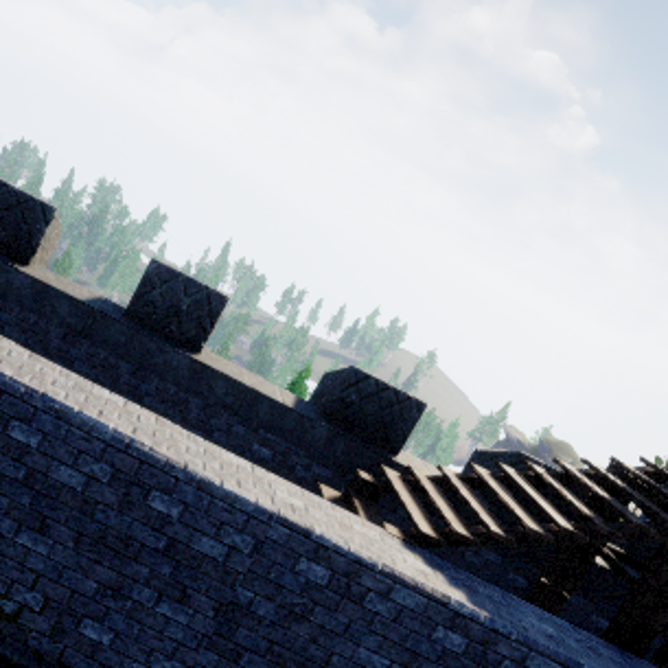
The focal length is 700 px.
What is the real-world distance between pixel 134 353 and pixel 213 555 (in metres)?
4.29

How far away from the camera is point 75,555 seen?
22.2ft

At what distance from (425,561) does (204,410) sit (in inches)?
163

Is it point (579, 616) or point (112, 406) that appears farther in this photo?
point (579, 616)

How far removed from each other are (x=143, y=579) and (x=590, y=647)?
4881mm

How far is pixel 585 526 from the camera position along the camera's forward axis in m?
8.82

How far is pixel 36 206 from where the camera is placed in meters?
9.94

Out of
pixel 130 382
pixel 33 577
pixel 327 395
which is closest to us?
pixel 33 577

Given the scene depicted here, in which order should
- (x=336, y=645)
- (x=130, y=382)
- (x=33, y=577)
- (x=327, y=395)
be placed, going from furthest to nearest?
(x=327, y=395) → (x=130, y=382) → (x=336, y=645) → (x=33, y=577)

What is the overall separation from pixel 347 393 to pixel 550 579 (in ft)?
11.9

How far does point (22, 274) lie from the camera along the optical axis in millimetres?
9834

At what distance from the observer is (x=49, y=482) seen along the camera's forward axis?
6.56 meters

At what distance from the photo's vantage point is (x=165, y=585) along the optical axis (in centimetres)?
698

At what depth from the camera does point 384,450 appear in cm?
1174

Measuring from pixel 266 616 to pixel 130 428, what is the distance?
2.29 m

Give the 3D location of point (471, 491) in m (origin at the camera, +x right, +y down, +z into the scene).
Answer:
(1.64, 1.96, 9.69)

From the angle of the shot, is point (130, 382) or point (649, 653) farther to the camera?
point (649, 653)

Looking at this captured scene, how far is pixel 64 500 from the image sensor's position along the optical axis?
21.7 feet

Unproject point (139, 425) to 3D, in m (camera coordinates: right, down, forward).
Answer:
(-2.01, 0.94, 7.01)

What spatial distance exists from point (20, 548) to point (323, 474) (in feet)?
18.0

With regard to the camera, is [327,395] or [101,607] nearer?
[101,607]

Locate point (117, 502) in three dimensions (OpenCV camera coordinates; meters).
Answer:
(-2.13, 1.64, 6.72)

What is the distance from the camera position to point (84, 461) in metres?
6.57
